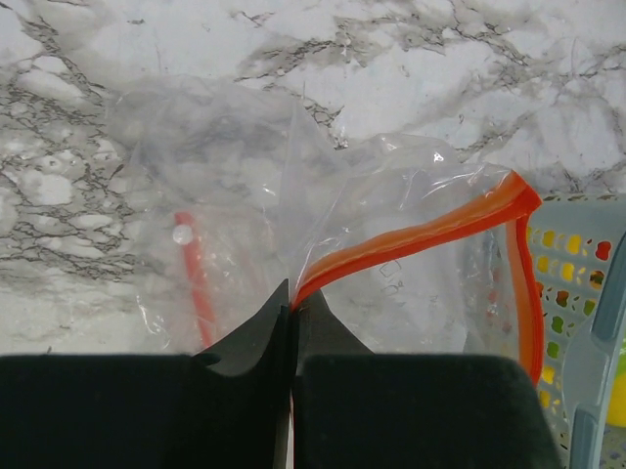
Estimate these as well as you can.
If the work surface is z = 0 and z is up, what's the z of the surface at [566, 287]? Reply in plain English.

It's 124 millimetres up.

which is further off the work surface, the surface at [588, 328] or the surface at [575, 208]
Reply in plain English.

The surface at [588, 328] is higher.

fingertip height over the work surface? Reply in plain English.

The drop is 176 millimetres.

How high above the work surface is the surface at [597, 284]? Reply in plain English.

Its height is 148 millimetres.

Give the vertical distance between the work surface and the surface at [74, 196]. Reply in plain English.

Its height is 0 millimetres.

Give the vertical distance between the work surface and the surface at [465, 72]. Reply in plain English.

It's 0 millimetres up.

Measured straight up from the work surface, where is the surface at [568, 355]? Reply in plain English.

It's 138 millimetres up.

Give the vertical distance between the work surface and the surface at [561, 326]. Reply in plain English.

It's 127 millimetres up.

